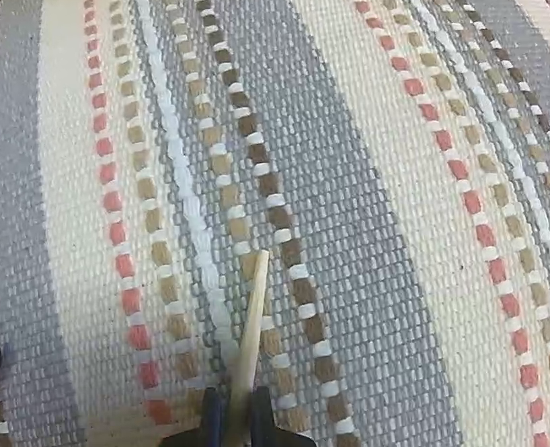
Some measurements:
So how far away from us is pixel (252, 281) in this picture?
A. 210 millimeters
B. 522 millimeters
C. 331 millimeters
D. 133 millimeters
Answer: D
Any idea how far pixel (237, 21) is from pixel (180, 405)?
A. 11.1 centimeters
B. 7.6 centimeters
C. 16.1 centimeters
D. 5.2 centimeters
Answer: C
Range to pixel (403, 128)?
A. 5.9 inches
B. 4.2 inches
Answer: A
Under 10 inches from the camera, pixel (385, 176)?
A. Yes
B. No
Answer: A
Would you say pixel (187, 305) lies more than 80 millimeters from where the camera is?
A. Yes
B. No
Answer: A
